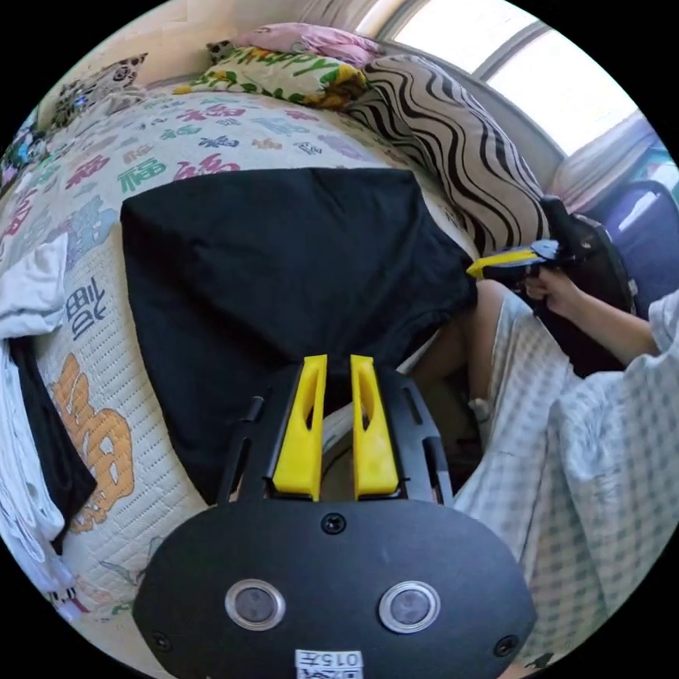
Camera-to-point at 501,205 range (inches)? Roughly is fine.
approximately 19 inches
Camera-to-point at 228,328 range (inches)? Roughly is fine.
approximately 8 inches
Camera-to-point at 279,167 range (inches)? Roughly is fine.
approximately 14 inches
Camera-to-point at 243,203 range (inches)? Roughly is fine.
approximately 10 inches
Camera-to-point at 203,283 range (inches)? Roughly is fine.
approximately 8 inches
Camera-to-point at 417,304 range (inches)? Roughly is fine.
approximately 13 inches
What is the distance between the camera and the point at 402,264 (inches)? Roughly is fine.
approximately 13 inches
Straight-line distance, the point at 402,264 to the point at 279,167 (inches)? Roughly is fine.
approximately 12 inches
